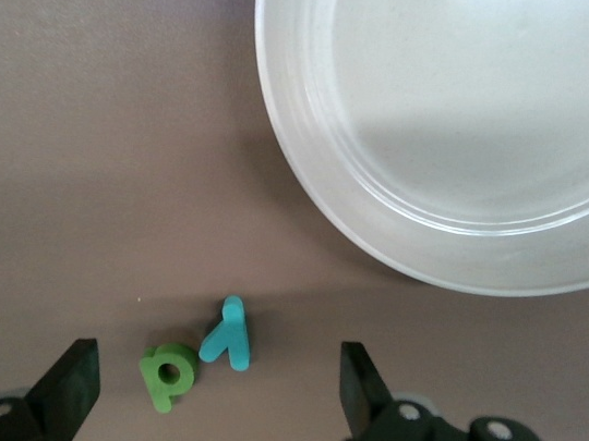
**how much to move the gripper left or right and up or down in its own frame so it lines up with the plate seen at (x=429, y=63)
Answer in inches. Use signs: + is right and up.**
(3.1, 4.4)

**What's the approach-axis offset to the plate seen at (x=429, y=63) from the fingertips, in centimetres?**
0.9

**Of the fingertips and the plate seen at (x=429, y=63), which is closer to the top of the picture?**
the plate seen at (x=429, y=63)

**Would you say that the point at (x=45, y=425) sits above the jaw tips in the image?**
no

